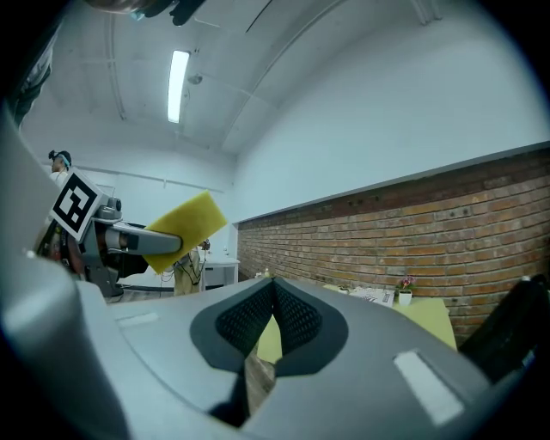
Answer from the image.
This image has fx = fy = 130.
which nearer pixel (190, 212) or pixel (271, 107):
pixel (190, 212)
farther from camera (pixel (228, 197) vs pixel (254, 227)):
pixel (228, 197)
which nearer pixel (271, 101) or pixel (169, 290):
pixel (271, 101)
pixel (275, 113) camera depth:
1.74 m
